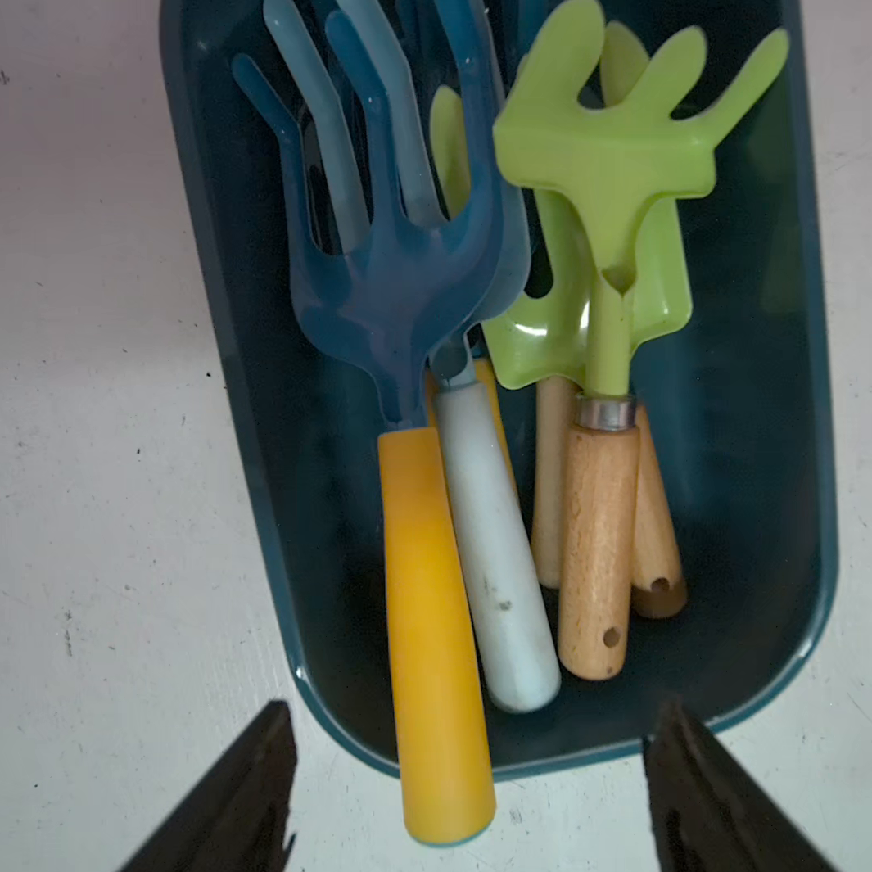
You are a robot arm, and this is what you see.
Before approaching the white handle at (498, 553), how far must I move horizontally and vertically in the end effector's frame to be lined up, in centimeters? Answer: Go 0.9 cm right and 2.3 cm down.
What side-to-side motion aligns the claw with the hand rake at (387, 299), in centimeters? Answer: That's 2.3 cm left.
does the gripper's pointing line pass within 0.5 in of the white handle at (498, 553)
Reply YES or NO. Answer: NO
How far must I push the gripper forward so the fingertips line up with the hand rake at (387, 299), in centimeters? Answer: Looks like 9.2 cm.
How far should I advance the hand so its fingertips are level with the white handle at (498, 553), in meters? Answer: Around 0.074 m to go.
